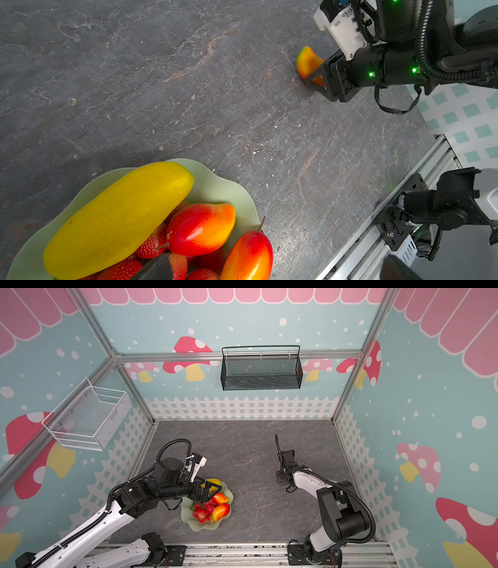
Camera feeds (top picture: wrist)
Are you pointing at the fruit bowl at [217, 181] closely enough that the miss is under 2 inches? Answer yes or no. no
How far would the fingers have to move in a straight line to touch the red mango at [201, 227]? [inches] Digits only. 5.6
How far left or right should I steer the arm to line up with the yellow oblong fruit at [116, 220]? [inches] left by 5.0
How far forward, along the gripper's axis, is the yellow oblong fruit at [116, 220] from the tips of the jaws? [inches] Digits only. 2.7
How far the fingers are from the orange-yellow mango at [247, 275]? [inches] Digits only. 5.5
